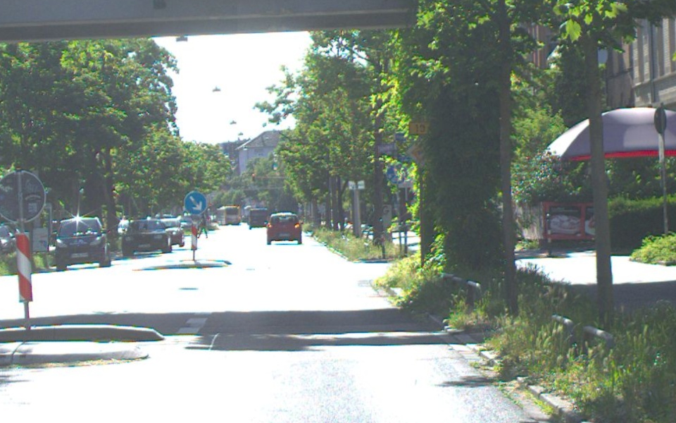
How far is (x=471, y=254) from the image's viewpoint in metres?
38.3

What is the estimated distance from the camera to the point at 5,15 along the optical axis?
39100 millimetres

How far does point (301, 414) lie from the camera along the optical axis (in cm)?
1770

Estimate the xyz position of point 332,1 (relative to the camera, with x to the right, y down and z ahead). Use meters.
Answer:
(-0.10, -3.37, 39.14)

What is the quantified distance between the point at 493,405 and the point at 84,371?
19.3ft

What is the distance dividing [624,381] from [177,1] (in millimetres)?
22816

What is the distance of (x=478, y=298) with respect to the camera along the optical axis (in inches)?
1236

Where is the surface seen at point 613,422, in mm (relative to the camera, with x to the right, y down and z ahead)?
(1805, 1374, 15803)

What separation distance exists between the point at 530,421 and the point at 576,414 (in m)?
0.34

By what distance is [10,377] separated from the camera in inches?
863

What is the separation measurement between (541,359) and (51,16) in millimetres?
19590

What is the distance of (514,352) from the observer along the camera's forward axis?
2324 cm

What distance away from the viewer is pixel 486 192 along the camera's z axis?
125 feet

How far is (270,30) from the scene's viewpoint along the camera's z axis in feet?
140

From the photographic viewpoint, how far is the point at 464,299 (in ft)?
109

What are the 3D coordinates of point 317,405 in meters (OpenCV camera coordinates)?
(-0.16, 1.47, 18.35)
